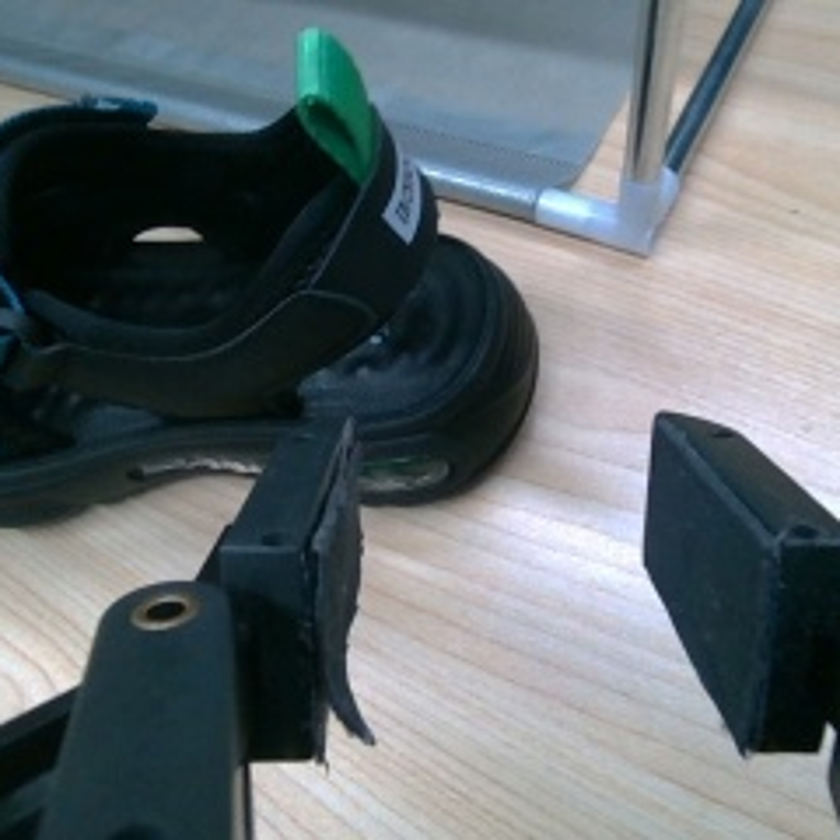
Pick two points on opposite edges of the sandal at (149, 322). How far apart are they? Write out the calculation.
Physical span ≈ 9.1 cm
Endpoints: (138, 101), (158, 482)
Span in pixels = √((158 - 138)² + (482 - 101)²) = 382 px
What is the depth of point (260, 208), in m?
0.18
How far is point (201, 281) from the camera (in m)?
0.20
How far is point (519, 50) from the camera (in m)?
0.28
